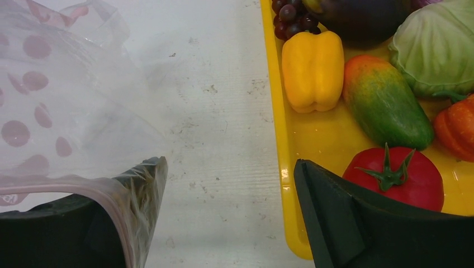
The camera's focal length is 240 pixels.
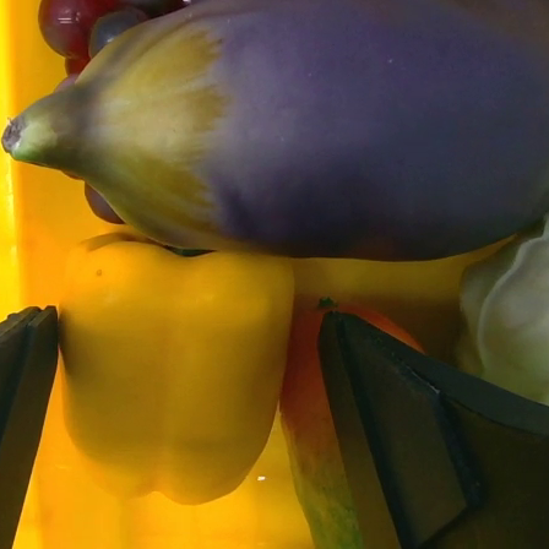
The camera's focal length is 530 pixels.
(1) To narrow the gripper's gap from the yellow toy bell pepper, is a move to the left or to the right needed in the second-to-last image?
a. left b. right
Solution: b.
